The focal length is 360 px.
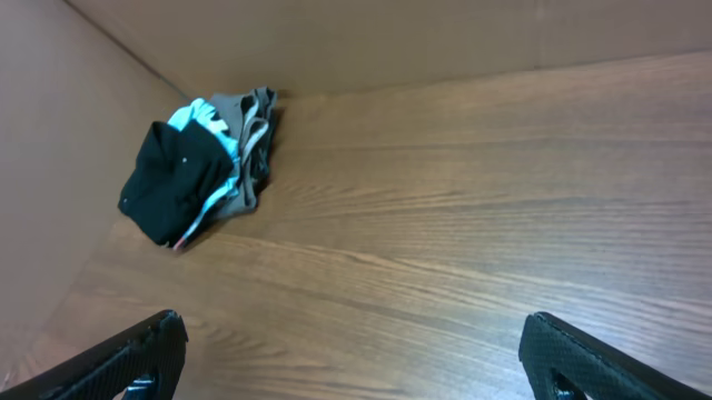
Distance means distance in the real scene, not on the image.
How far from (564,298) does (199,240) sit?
2.105ft

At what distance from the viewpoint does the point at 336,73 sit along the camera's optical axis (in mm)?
762

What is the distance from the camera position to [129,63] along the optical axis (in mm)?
921

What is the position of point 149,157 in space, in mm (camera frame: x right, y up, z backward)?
(-385, 78, -680)

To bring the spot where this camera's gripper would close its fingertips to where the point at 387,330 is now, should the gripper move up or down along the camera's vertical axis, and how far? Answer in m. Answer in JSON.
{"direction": "down", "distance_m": 0.139}

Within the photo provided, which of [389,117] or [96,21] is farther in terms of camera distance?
[96,21]

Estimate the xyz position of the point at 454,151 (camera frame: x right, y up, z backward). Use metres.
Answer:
(0.166, 0.076, -0.589)

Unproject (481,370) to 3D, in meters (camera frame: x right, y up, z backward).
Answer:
(0.145, -0.195, -0.405)

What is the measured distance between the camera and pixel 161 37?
0.82 metres

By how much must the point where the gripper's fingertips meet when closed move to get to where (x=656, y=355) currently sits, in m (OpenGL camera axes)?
(0.299, -0.119, -0.256)

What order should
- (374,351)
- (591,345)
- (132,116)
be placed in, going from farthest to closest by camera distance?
(132,116) > (374,351) > (591,345)

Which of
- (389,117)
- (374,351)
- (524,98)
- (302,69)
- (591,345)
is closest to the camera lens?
(591,345)

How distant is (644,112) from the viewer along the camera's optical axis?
49.0 cm

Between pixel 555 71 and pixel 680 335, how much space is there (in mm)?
420

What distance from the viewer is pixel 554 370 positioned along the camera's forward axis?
8.1 cm

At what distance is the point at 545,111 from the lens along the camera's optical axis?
55.7 cm

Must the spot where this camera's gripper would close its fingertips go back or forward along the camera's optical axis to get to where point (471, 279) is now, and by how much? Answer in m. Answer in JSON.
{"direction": "forward", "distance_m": 0.371}

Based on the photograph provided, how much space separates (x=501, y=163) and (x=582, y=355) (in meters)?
0.51

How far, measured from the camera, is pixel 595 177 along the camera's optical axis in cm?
47.0

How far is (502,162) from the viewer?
1.771 ft

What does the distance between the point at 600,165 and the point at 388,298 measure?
335mm

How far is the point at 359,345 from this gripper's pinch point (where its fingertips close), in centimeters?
41.7

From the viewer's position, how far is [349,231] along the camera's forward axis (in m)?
0.59

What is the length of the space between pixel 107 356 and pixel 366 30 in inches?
26.41

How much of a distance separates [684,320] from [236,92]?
935 millimetres

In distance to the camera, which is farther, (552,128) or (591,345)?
(552,128)

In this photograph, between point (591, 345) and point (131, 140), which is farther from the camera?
point (131, 140)
